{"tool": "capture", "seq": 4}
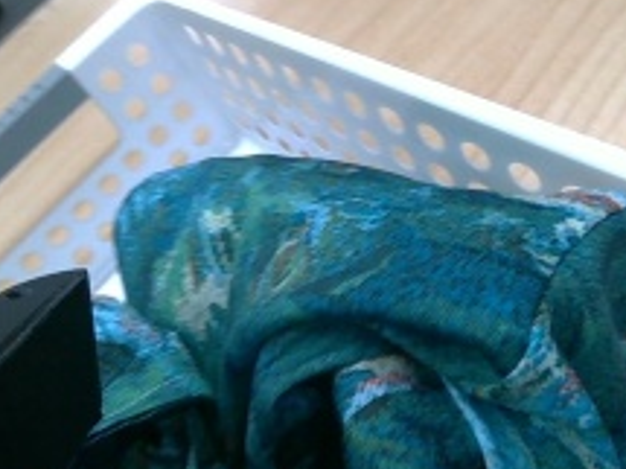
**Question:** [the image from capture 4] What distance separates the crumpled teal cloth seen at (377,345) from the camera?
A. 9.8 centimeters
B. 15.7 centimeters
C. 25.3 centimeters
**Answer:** A

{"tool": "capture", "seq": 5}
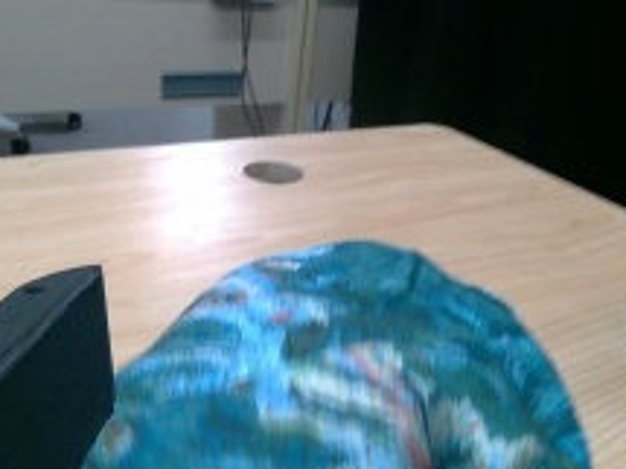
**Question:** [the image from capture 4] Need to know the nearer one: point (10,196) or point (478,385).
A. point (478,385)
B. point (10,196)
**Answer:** A

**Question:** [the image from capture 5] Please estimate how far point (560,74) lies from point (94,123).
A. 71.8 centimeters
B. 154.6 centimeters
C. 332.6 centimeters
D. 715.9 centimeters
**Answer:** B

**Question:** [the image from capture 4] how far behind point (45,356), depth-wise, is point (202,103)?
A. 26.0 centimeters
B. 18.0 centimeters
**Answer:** B

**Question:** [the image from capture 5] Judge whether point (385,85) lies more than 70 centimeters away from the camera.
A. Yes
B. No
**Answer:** A

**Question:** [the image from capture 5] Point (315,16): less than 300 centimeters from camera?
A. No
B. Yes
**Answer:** B

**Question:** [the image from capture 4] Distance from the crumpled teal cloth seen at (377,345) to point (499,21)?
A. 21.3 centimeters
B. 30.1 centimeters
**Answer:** A

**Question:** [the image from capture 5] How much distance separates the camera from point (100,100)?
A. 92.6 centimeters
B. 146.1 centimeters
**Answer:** B

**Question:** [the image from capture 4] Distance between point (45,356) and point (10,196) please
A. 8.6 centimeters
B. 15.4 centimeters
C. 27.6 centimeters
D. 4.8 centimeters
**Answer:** C

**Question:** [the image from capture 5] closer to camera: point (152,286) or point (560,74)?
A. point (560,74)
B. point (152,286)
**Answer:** B

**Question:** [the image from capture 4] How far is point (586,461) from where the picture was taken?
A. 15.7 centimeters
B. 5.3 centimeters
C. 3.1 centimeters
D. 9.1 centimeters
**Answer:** D

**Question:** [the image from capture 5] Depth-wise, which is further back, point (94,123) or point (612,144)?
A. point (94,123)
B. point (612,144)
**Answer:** A

